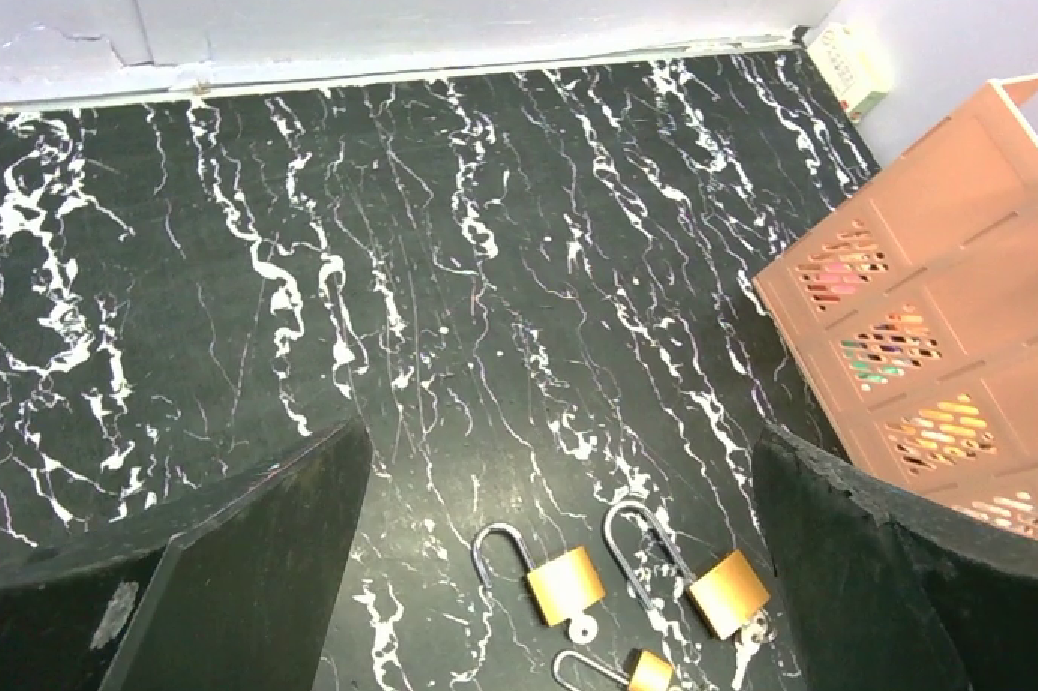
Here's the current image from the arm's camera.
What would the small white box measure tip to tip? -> 12.1 cm
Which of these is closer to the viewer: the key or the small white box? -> the key
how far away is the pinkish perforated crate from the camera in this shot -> 46.7 cm
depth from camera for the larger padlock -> 49.8 cm
